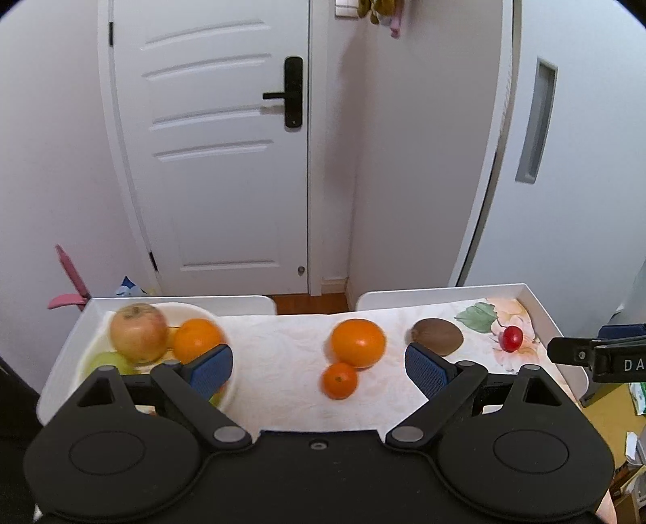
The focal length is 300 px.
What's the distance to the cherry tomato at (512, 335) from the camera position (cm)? around 33 cm
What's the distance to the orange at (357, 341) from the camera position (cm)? around 30 cm
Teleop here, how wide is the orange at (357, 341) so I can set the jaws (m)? around 0.06 m
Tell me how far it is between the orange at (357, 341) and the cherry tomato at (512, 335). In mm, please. around 217 mm
